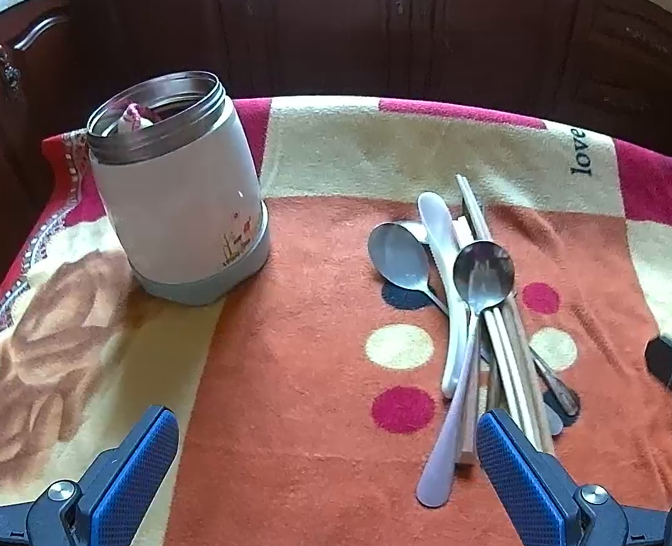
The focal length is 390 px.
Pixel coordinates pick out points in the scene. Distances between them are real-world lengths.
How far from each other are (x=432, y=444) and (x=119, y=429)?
183 millimetres

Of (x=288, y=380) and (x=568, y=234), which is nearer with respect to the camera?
(x=288, y=380)

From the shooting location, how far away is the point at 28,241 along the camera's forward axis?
31.4 cm

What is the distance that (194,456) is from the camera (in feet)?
0.609

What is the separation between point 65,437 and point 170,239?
0.145 metres

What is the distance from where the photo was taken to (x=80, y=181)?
350mm

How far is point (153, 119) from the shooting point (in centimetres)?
21.3

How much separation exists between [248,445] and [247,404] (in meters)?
0.024

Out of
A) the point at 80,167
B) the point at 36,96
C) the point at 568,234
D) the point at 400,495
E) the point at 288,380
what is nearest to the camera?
the point at 400,495

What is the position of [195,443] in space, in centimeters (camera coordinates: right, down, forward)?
(-7.8, 9.3, 19.1)

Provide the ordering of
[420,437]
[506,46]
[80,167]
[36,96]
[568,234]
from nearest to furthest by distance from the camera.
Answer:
[420,437], [568,234], [80,167], [36,96], [506,46]

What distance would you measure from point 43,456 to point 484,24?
3.550 feet

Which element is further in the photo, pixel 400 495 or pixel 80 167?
pixel 80 167

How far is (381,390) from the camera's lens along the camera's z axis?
213mm

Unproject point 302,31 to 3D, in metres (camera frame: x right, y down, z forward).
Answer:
(-0.078, -0.606, 0.835)

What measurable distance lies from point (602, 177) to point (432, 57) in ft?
2.335

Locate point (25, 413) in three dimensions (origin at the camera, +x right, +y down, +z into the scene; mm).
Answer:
(-217, 92, 194)

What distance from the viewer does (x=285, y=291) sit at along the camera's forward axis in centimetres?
25.8

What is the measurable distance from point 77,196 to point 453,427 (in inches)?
16.07

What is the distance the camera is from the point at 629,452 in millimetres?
176

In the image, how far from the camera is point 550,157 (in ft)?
1.014

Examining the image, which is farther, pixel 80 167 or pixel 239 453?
pixel 80 167

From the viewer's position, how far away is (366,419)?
202mm
